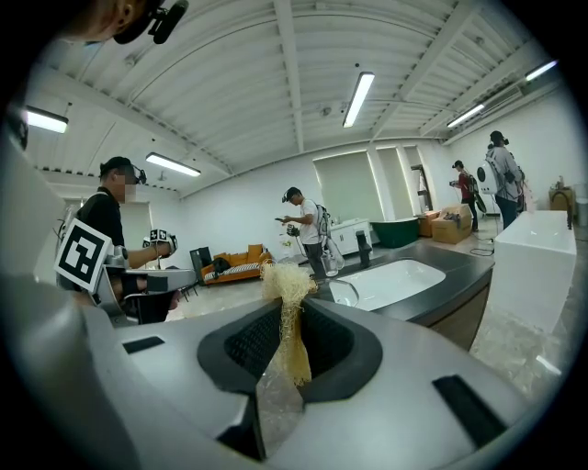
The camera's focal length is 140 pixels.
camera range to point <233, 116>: 1.6 m
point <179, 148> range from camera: 1.7 m
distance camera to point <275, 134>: 2.4 m
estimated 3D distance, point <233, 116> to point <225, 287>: 3.3 m
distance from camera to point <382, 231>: 2.7 m
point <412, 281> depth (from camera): 0.4 m
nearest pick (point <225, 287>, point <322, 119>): Point <322, 119>
